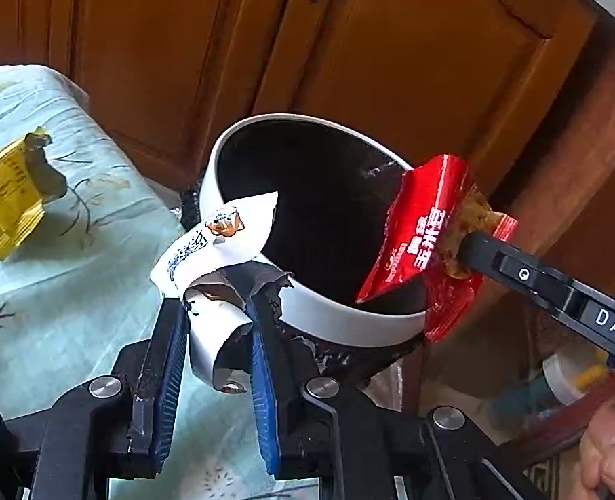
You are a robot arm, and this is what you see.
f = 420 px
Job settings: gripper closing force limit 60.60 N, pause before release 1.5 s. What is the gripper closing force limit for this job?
The gripper closing force limit is 60.60 N.
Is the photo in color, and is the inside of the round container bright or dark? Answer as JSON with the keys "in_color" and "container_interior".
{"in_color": true, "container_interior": "dark"}
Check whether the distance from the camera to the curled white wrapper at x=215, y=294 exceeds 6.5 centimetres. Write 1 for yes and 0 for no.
1
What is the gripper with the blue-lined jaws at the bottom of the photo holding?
It is holding a crumpled white wrapper with dark printing and a small orange picture on it.
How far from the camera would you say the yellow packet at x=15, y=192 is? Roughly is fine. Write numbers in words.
eighteen centimetres
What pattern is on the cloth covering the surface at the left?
The pale blue-green cloth has a printed pattern of thin plant stems and leaves.
